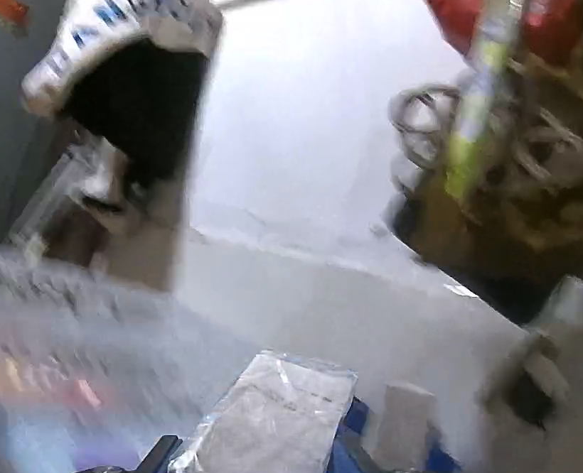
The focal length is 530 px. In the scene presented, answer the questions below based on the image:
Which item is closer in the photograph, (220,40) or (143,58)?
(143,58)

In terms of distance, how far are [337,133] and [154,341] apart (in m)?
0.87

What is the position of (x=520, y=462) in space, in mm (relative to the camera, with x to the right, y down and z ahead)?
(335, 309, 657)

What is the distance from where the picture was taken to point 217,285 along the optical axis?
1216 millimetres

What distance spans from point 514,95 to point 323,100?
60.7cm

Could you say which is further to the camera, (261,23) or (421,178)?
(261,23)

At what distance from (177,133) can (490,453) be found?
1.13 meters

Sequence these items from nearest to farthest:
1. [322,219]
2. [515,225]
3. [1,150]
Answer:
[515,225], [322,219], [1,150]

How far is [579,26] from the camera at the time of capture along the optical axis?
647mm

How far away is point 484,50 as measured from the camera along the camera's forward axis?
1.902 feet

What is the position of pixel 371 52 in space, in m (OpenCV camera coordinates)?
(0.174, -0.401, 1.094)

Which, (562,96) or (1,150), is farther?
(1,150)

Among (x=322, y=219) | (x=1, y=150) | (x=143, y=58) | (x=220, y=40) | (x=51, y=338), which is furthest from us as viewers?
(x=1, y=150)

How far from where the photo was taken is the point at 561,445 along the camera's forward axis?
2.075ft

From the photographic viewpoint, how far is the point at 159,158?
1.39 meters

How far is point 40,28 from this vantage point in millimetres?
2387

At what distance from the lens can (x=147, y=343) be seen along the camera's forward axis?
29.1 cm

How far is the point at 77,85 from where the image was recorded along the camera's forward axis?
1.18m

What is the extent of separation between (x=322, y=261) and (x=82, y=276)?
62.9cm

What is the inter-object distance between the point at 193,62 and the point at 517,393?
1229 millimetres

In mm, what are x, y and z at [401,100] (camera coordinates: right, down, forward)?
(156, -197, 730)

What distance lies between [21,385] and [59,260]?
158.1 cm

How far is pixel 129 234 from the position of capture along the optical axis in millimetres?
1541
